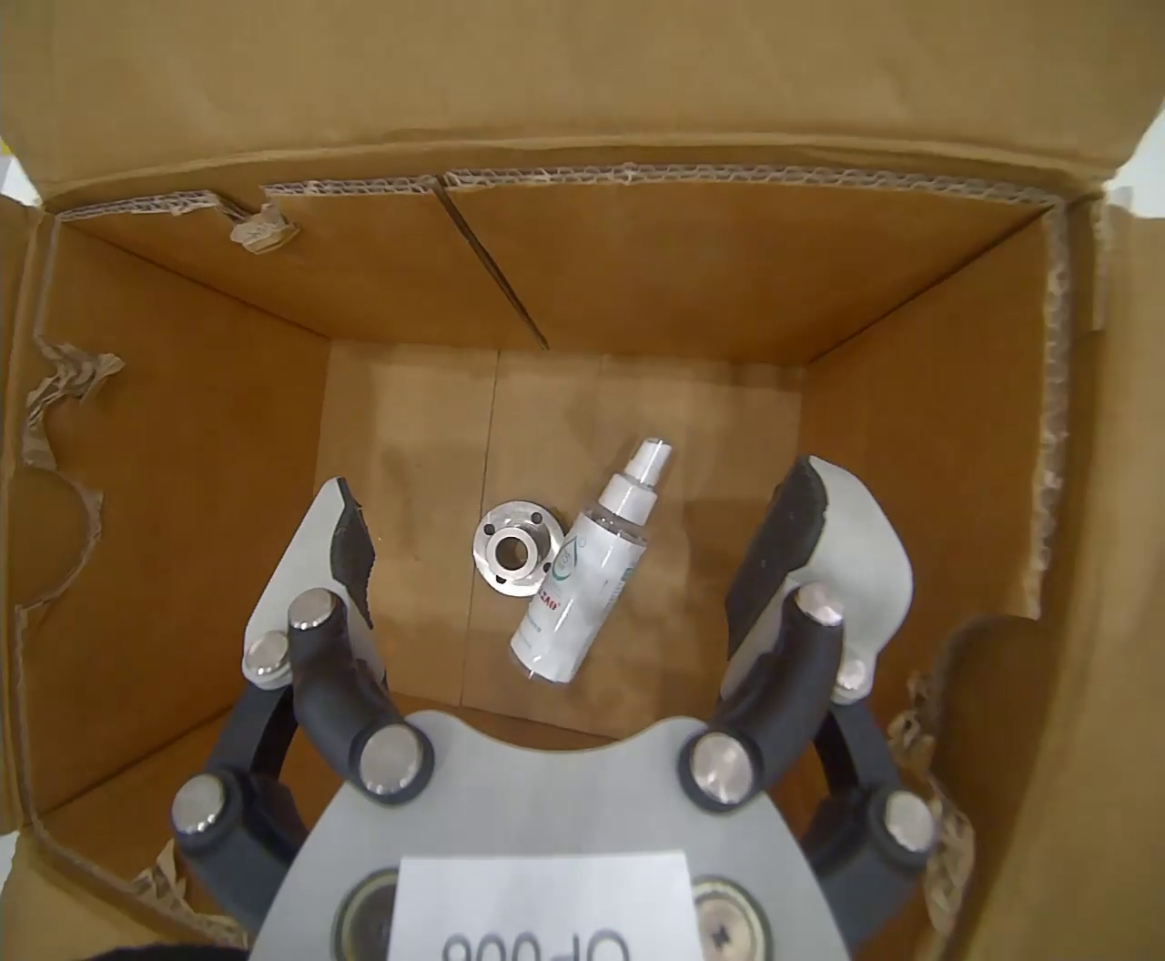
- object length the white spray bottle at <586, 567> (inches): 5.2
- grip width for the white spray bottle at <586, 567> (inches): 1.5
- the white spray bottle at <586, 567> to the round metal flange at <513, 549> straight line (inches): 2.3
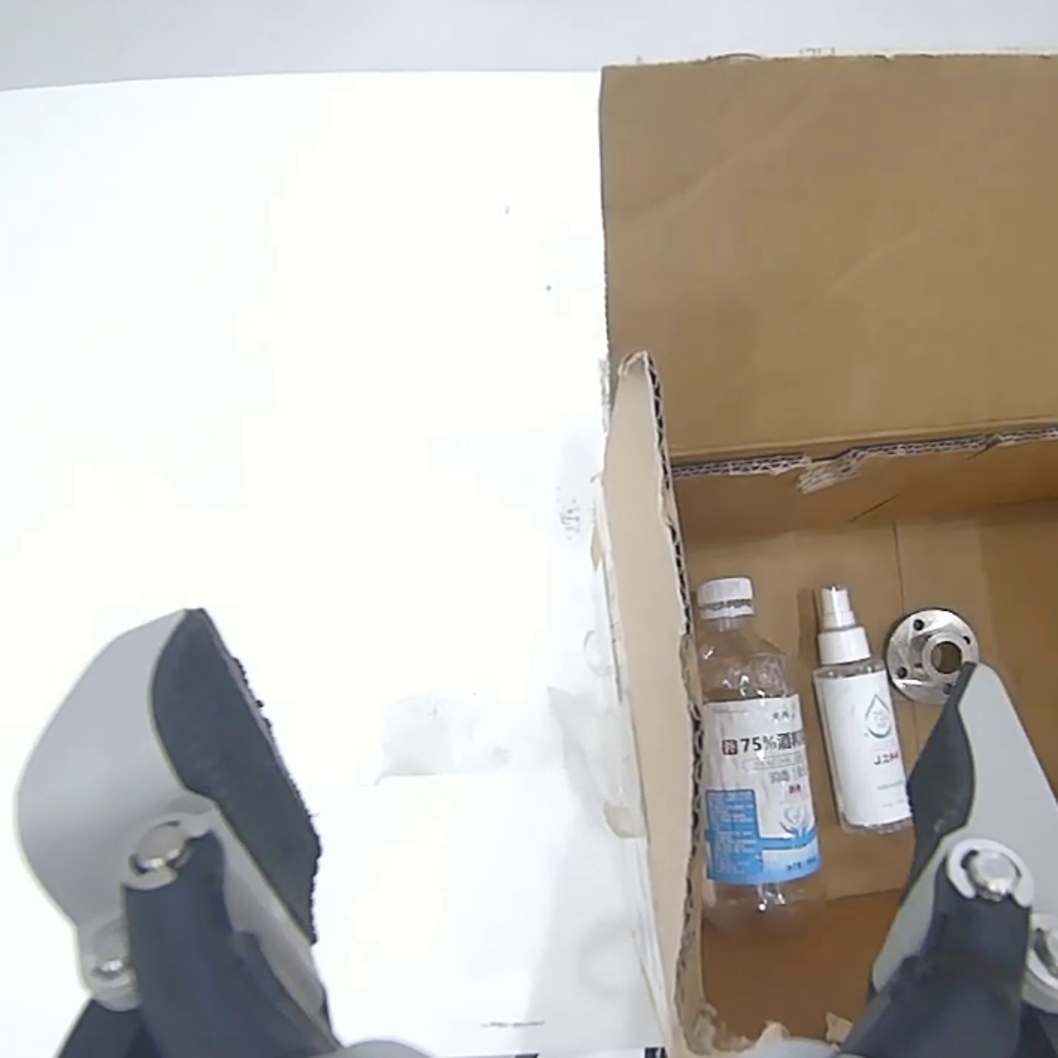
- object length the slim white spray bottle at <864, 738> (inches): 5.5
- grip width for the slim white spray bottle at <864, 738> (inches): 1.6
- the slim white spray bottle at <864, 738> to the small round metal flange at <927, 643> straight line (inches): 2.7
